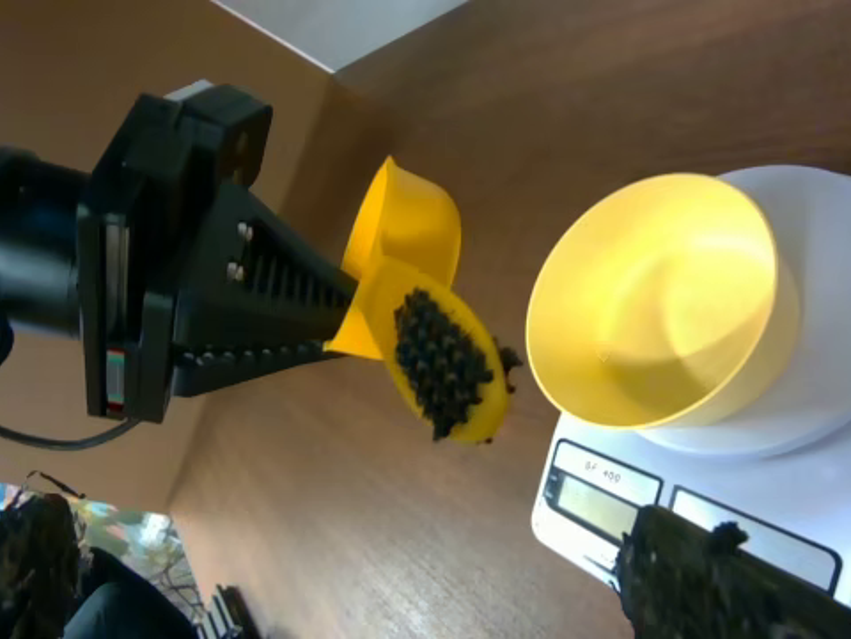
In the picture, is moving to the bowl at pixel (x=663, y=311) from the centre a move towards or away from the left edge?
[A] away from
[B] towards
Answer: A
In a selfie-style mirrored version of this photo, is the white rectangular digital scale at pixel (x=809, y=496) on the left side?
[A] yes
[B] no
Answer: A
